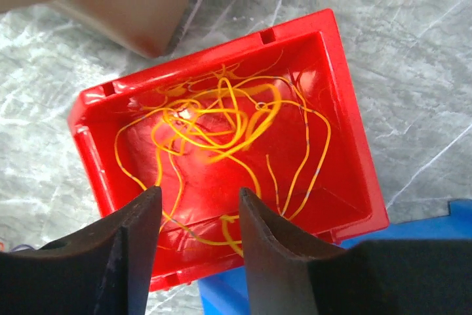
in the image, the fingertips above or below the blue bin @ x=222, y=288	Above.
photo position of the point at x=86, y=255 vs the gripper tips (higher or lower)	Lower.
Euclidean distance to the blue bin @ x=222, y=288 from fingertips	0.06 m.
